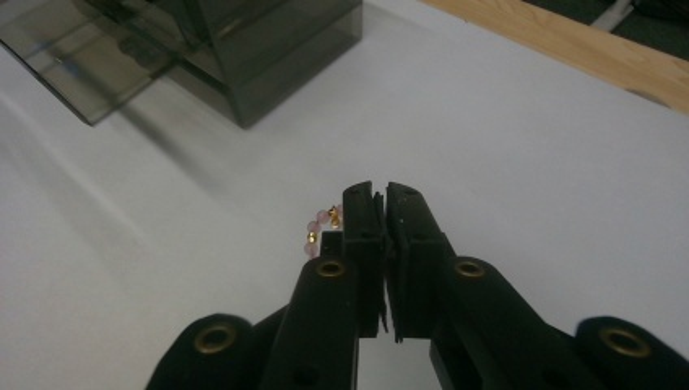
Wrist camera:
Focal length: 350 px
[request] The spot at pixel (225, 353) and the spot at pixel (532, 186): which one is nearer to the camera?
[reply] spot at pixel (225, 353)
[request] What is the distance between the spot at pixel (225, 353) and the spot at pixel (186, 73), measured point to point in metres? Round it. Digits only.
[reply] 0.25
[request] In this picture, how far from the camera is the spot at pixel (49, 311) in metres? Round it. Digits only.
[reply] 0.19
